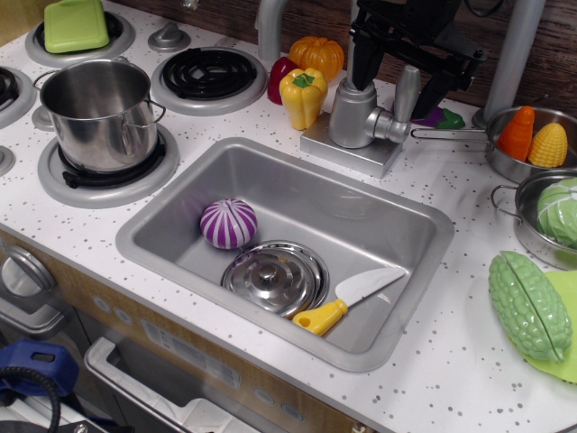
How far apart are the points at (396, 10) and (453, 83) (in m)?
0.071
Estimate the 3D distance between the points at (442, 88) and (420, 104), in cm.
2.4
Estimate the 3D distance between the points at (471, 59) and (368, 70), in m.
0.088
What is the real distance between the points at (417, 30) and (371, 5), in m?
0.044
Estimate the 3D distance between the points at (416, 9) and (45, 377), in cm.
33.4
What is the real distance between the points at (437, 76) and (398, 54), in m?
0.038
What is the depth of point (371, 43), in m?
0.421
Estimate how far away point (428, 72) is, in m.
0.419
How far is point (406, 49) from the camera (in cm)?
41.9
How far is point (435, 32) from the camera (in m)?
0.395
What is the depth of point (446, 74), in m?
0.401
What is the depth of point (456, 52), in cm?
39.3
